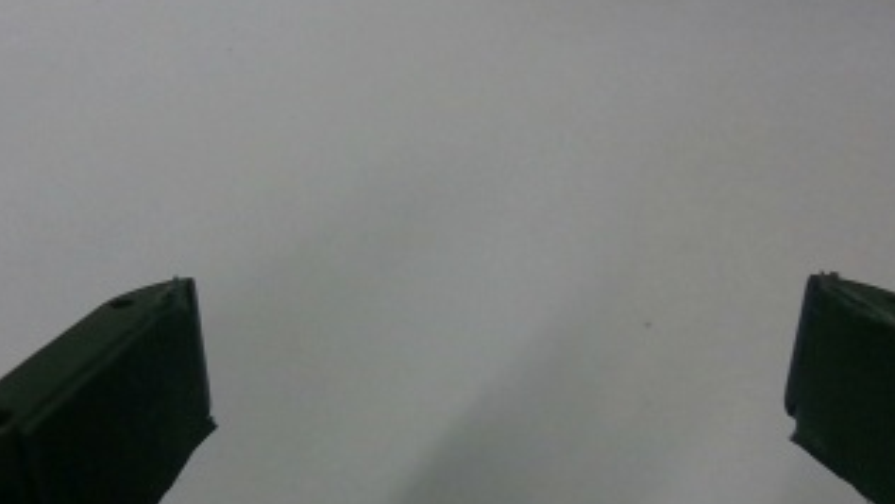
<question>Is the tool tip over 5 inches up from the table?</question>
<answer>No</answer>
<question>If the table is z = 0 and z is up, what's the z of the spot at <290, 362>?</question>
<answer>0.0 inches</answer>
